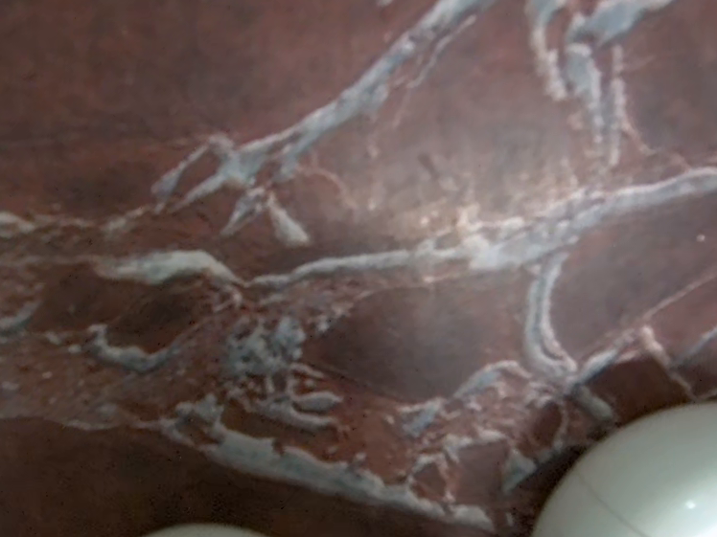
> how far between the point at (x=576, y=153) and the point at (x=242, y=271)
Answer in inches.
1.8 inches
> Please determine how far apart the point at (x=264, y=124) and the point at (x=64, y=345) are. Answer in inches.
1.5 inches
> Distance of the point at (x=597, y=465) from the lens (inches)?
3.8 inches
> camera to the point at (x=264, y=124) distance pls
Answer in inches.
3.1 inches
> What's the depth of the point at (x=64, y=345) in this frame (inches)?
3.1 inches
> So how far is the point at (x=492, y=237) from the point at (x=597, y=465) (inches)?
1.3 inches
